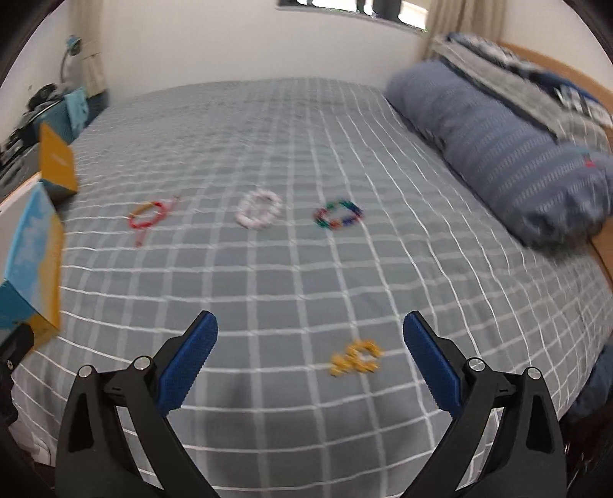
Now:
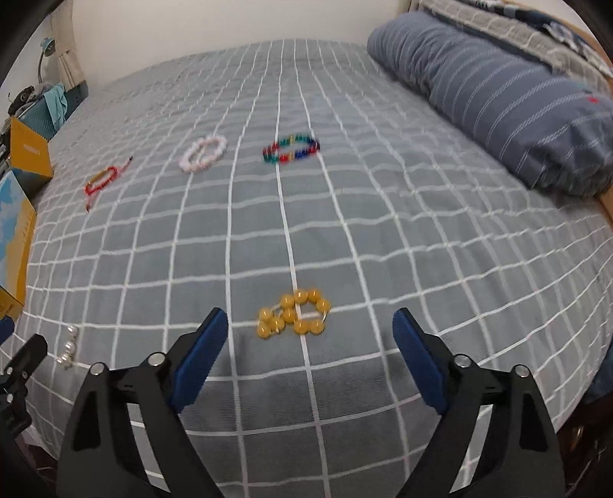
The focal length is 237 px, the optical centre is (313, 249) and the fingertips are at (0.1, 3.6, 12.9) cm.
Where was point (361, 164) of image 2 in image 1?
[396, 235]
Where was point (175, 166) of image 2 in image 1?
[231, 218]
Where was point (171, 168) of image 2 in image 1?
[228, 220]
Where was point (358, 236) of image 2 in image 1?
[398, 299]
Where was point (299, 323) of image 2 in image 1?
[360, 364]
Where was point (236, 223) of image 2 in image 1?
[306, 284]
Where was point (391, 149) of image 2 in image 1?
[418, 219]
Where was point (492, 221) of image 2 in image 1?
[493, 281]
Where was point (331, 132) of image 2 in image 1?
[367, 197]
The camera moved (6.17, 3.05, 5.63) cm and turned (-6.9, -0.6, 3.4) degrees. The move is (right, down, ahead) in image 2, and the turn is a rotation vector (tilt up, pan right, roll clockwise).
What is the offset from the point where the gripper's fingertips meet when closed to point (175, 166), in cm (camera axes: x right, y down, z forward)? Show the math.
Match in image 1: (231, 218)
Lens distortion: too large to triangulate
Depth ≈ 24.7 cm
Right of the camera ≈ -17.3 cm
Down from the camera ≈ -10.4 cm
From the fingertips = (right, down, depth) - fingertips = (-17.3, -10.4, 24.7) - (0.1, 3.6, 12.9) = (-17.4, -14.0, 11.8) cm
Between the fingers? no
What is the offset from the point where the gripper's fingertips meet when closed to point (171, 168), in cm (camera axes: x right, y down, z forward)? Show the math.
Match in image 1: (228, 220)
Lens distortion: too large to triangulate
Depth ≈ 24.5 cm
Right of the camera ≈ -17.7 cm
Down from the camera ≈ -10.1 cm
From the fingertips = (right, down, depth) - fingertips = (-17.7, -10.1, 24.5) - (0.1, 3.6, 12.9) = (-17.8, -13.7, 11.6) cm
Between the fingers? no
